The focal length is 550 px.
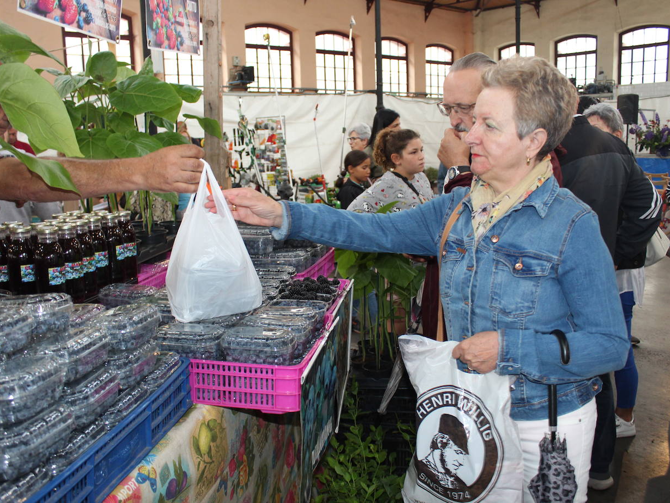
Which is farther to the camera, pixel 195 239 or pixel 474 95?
pixel 474 95

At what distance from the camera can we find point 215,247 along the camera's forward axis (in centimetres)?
154

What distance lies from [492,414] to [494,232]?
434 millimetres

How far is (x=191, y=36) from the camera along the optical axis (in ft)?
9.60

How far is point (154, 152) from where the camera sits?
5.02 ft

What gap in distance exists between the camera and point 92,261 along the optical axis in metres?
1.83

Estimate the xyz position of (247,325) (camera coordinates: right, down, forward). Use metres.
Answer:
(-0.24, 0.20, 1.52)

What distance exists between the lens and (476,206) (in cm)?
144

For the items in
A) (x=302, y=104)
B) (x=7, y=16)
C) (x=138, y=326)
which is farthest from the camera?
(x=7, y=16)

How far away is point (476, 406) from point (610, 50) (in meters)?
16.9

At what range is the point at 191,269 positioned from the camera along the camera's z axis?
151cm

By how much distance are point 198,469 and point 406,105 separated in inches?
307

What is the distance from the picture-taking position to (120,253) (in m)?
1.99

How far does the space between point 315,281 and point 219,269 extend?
598mm

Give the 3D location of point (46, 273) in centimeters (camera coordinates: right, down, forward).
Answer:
(-85, 6, 164)

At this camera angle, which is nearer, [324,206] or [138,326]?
[138,326]

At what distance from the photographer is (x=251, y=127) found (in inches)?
263

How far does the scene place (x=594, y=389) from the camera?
1.43 m

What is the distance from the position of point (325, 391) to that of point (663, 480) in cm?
182

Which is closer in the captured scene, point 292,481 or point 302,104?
point 292,481

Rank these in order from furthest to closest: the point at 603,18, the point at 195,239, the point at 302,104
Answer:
the point at 603,18 > the point at 302,104 > the point at 195,239

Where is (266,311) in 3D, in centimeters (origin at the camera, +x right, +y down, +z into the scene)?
(-21, 18, 167)

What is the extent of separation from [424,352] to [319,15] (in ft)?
45.1
